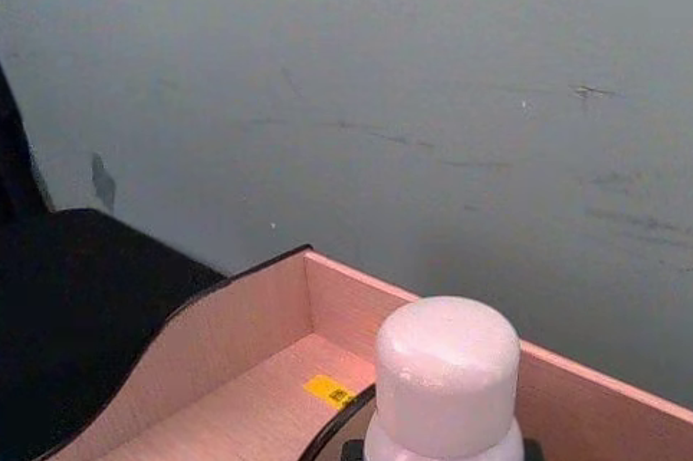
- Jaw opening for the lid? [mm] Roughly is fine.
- 31 millimeters
